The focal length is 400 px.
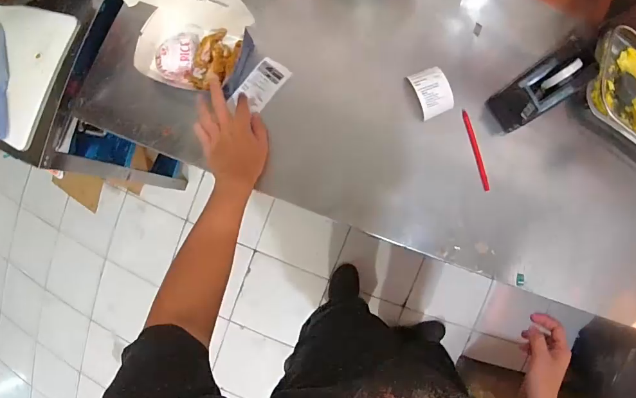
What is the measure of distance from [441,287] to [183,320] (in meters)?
1.221

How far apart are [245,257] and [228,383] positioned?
1.791ft

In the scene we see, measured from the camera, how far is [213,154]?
57.3 cm

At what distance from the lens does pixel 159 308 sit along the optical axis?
445 mm

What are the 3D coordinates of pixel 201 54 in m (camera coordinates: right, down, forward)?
(-0.195, -0.238, 0.610)

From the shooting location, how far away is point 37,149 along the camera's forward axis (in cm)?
66.2

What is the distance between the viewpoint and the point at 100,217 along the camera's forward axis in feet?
4.916

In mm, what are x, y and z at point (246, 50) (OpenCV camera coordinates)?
(-125, -253, 640)

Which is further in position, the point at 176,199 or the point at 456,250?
the point at 176,199

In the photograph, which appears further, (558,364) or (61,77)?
(61,77)

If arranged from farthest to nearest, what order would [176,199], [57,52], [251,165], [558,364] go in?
[176,199], [57,52], [251,165], [558,364]

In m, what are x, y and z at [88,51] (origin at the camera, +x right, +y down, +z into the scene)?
(-0.473, -0.297, 0.672)

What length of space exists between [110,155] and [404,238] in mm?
831

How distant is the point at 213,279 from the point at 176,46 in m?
0.384

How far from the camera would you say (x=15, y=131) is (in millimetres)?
674

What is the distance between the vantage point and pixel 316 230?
59.56 inches

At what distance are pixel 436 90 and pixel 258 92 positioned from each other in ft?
0.959

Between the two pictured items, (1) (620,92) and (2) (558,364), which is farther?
(1) (620,92)

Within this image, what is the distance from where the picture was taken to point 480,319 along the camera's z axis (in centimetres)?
142.6

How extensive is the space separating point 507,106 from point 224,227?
1.593ft

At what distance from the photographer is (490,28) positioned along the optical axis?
1058mm

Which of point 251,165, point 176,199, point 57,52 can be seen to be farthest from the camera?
point 176,199

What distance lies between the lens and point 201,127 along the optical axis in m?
0.577
